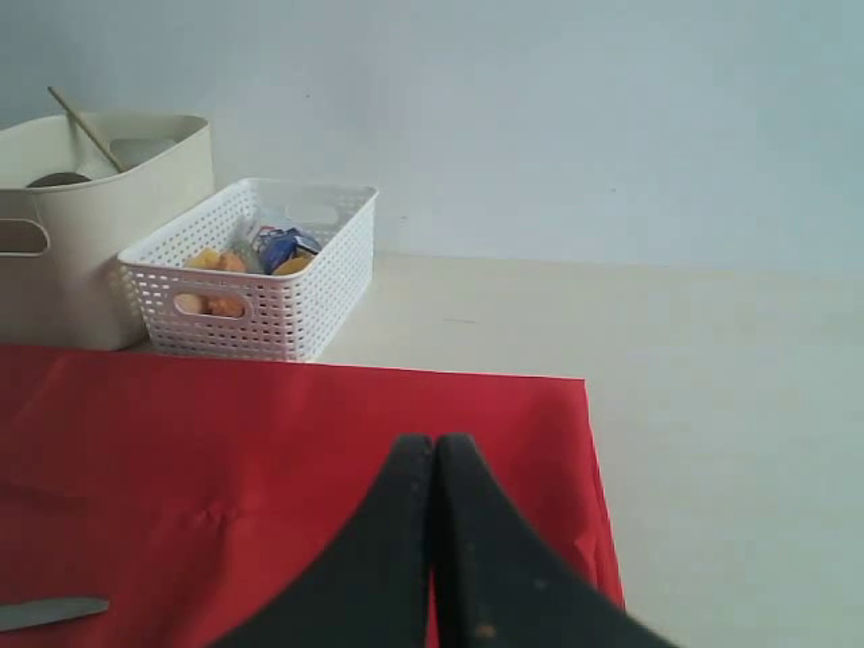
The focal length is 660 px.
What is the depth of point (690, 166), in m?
0.631
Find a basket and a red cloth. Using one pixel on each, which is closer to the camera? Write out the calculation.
Basket: at (294, 311), depth ≈ 48.1 cm
Red cloth: at (172, 486), depth ≈ 39.0 cm
Compare the depths: 39.0 < 48.1
Closer: red cloth
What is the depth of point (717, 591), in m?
0.340
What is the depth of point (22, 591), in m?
0.327
